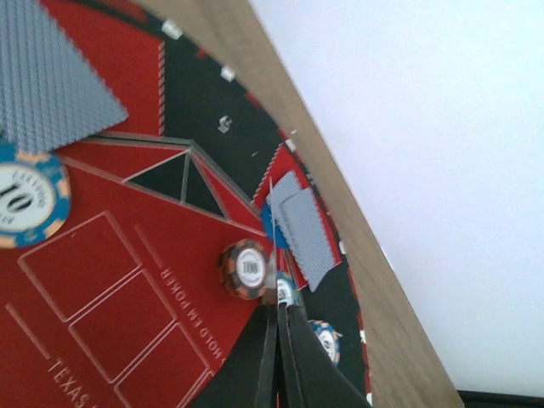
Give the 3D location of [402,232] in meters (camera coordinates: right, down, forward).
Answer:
(0.183, 0.039, 0.457)

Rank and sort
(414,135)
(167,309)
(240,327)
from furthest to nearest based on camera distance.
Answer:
(414,135), (240,327), (167,309)

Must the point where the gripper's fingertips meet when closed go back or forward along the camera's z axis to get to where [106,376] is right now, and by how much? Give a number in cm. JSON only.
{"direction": "forward", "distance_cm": 6.0}

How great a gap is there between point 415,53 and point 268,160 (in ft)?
0.61

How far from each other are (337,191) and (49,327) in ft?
1.04

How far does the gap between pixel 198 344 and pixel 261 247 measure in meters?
0.08

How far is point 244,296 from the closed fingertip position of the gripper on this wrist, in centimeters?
12.4

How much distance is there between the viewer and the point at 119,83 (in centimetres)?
20.3

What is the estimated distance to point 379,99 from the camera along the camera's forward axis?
372 mm

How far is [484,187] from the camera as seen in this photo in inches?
14.67

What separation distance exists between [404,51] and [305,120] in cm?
12.3

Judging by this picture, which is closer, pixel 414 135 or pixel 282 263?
pixel 282 263

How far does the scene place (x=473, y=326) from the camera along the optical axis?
492 mm

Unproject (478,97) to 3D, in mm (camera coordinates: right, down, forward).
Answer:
(208, -106, 326)

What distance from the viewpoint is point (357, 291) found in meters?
0.37

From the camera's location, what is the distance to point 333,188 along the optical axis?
0.40 metres

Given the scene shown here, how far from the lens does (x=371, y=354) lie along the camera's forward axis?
1.176 feet

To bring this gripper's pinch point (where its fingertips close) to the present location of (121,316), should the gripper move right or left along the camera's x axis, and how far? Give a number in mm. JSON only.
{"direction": "left", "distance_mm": 78}

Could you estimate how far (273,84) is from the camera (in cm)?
35.2

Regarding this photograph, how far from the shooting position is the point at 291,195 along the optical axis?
30.8 cm

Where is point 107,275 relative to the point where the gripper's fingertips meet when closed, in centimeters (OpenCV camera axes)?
(-8.4, 0.2, 7.3)

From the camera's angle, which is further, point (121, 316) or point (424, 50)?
point (424, 50)

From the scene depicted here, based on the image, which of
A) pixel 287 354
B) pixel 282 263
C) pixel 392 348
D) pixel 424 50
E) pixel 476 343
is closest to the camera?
pixel 287 354

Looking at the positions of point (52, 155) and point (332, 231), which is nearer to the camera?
point (52, 155)

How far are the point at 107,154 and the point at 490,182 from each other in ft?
1.25

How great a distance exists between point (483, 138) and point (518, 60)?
77 millimetres

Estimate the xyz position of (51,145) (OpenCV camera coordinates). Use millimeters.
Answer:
(-101, -27, 151)
